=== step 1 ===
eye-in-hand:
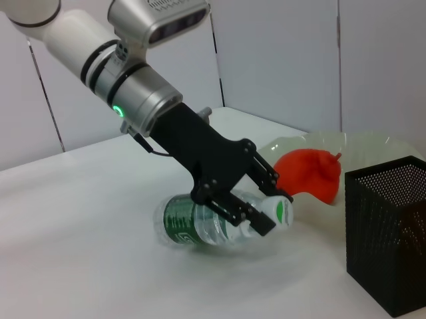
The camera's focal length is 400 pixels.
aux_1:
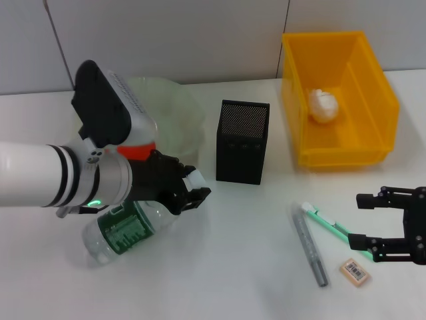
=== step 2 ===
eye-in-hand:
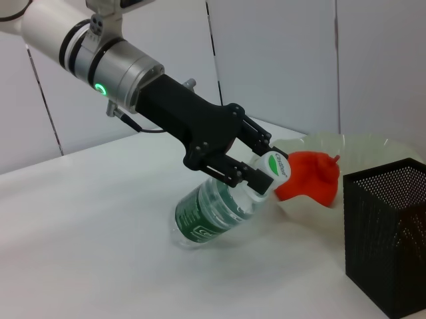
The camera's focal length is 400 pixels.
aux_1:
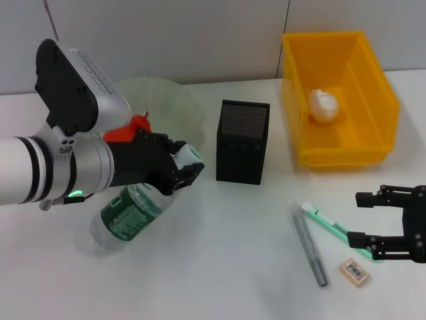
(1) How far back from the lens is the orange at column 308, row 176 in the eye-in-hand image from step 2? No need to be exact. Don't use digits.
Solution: twenty inches
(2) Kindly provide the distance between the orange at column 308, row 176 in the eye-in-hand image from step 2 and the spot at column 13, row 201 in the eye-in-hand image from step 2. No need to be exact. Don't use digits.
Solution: twenty inches
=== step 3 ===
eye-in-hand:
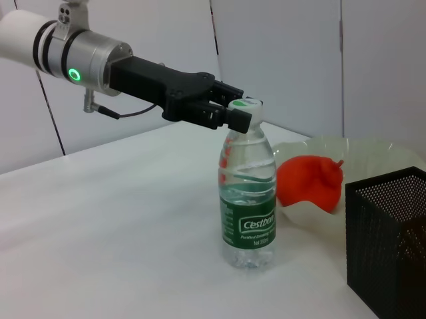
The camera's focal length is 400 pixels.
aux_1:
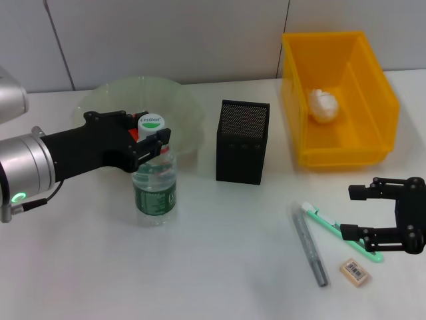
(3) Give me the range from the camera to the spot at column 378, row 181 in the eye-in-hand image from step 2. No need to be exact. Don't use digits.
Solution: fifteen inches
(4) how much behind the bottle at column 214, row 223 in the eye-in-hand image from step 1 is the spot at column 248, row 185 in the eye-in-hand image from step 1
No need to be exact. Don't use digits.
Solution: eight inches
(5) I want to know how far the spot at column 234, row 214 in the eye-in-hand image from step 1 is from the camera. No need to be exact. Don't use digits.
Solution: fourteen inches
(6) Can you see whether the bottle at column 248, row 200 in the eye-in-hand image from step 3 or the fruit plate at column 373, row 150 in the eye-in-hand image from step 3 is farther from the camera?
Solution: the fruit plate
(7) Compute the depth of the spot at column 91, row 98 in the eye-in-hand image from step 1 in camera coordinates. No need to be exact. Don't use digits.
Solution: thirty-five inches
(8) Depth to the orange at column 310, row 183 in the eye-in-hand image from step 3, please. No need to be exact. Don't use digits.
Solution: twenty inches
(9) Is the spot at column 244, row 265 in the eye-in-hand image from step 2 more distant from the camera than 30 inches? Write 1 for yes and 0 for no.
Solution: 0
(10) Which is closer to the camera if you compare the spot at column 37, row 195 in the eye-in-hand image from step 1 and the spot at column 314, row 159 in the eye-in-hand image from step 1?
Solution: the spot at column 314, row 159 in the eye-in-hand image from step 1
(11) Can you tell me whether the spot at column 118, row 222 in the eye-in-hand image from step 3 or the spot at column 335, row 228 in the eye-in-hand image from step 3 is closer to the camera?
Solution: the spot at column 335, row 228 in the eye-in-hand image from step 3
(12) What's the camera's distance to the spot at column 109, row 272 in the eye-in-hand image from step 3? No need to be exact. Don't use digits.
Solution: nineteen inches
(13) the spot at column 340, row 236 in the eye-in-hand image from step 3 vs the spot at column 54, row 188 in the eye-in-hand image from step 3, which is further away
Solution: the spot at column 54, row 188 in the eye-in-hand image from step 3
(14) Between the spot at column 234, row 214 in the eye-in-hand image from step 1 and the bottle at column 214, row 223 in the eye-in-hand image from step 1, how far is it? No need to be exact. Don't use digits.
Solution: three inches
